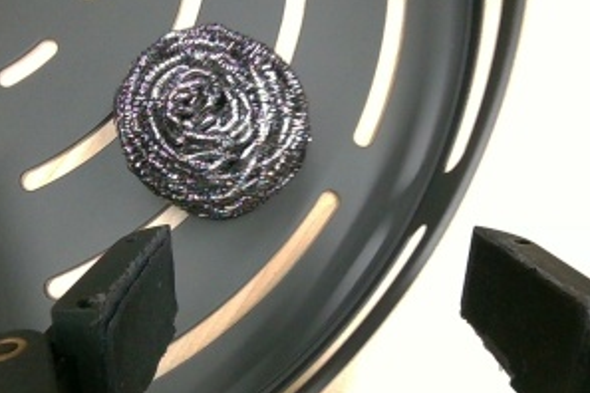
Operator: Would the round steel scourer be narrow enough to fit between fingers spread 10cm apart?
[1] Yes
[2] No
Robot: [1]
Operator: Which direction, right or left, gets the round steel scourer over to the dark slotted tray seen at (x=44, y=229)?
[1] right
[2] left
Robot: [2]
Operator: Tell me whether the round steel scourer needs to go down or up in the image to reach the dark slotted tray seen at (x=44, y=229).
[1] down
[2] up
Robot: [1]
